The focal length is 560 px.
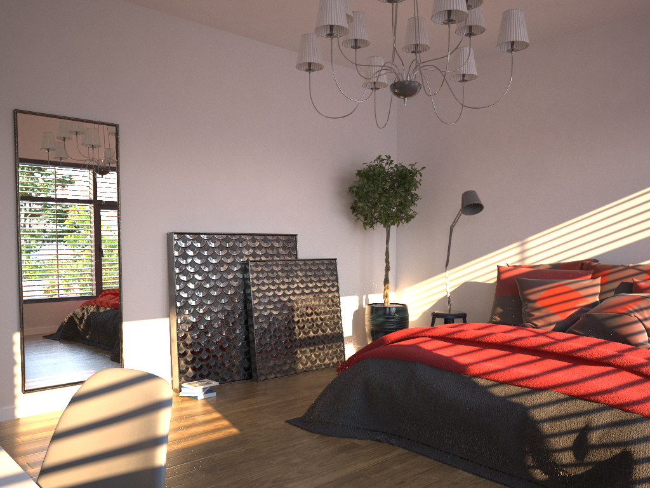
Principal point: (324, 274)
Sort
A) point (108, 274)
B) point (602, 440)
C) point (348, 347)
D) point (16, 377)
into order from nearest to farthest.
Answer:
1. point (602, 440)
2. point (16, 377)
3. point (108, 274)
4. point (348, 347)

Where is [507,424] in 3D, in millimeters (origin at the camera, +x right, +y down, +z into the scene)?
(880, 718, 2710)

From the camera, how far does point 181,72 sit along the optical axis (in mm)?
4416

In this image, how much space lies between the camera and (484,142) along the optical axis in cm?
538

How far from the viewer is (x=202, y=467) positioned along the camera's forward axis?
288 cm

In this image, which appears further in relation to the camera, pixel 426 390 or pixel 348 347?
pixel 348 347

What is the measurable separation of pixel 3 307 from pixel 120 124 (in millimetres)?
1512

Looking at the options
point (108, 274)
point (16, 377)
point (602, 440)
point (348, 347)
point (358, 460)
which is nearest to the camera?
point (602, 440)

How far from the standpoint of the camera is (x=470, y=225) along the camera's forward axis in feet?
18.1

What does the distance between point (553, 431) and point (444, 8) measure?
1.92m

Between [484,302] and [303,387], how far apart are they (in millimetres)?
2055

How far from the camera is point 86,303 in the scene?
3.97 metres

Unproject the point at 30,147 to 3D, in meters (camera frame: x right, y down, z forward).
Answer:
(-1.94, -0.84, 3.70)

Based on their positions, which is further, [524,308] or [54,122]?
[524,308]

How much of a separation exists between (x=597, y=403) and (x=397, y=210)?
3.22 metres

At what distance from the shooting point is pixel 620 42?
4.46 meters

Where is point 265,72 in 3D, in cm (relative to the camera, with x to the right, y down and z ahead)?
(-53, -179, 495)

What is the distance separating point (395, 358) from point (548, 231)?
236 centimetres

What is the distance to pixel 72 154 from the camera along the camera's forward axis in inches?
153

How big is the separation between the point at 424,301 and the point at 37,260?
374cm

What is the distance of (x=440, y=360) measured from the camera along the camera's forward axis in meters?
3.15

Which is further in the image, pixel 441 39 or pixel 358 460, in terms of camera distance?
pixel 441 39

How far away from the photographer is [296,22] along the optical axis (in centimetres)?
449
